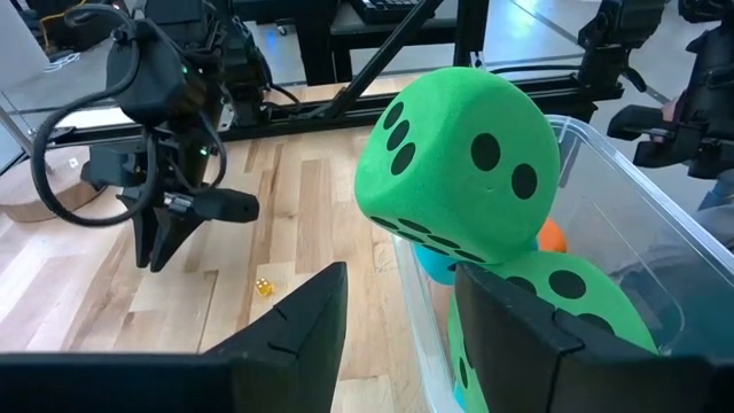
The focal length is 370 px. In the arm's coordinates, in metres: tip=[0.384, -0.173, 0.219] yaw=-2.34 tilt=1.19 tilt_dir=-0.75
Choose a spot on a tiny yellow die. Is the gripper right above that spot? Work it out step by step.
Tiny yellow die: pixel (264, 286)
Going straight down, the gripper lands: below the image
Error right in the image ≈ -0.136 m
Error up in the image ≈ 0.173 m
Image right, in the arm's axes = (cos(yaw), sin(yaw)) = (cos(-2.34), sin(-2.34)) = (-0.696, -0.718)
Image up, in the arm's axes = (-sin(yaw), cos(yaw)) = (0.718, -0.696)
Move = error right × image right + error up × image up = -0.136 × (-0.696, -0.718) + 0.173 × (0.718, -0.696) = (0.219, -0.023) m
Target = tip + move = (0.384, -0.173) + (0.219, -0.023) = (0.603, -0.196) m
Distance to move = √(0.219² + (-0.023)²) = 0.220 m
Lined up (within 0.02 m)? 0.220 ≥ 0.02, so no
